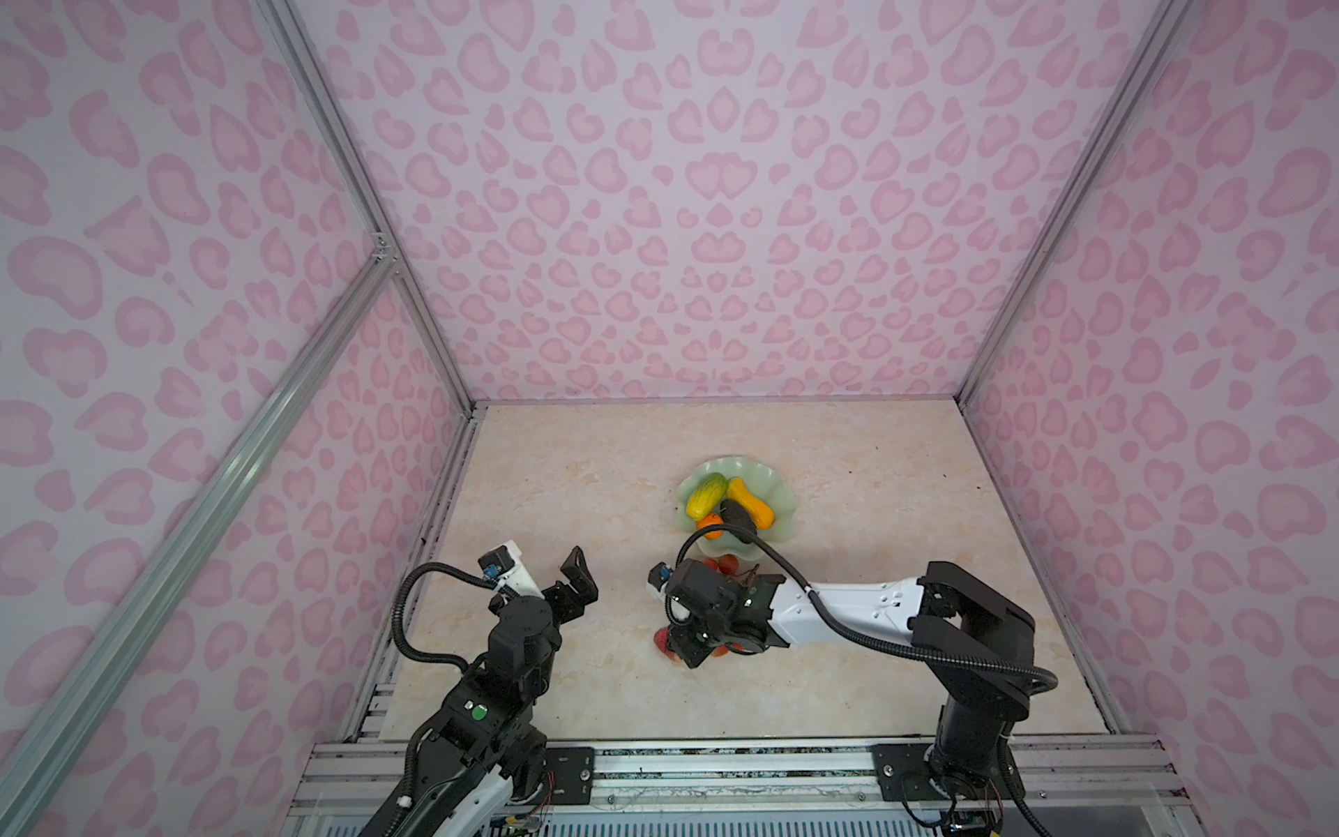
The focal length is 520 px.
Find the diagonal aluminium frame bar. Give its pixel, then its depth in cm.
(309, 358), 74.7 cm
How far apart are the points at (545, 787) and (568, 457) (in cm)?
61.1
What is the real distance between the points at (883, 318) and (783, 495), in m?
0.45
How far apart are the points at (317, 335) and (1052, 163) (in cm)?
120.1
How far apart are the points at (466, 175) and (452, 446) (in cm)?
59.4
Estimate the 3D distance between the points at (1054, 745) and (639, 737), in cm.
62.2
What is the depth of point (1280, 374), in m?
0.62
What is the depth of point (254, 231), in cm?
68.4
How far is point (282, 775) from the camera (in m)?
0.72
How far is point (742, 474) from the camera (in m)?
1.04
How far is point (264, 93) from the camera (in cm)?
69.8
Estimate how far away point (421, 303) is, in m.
1.04
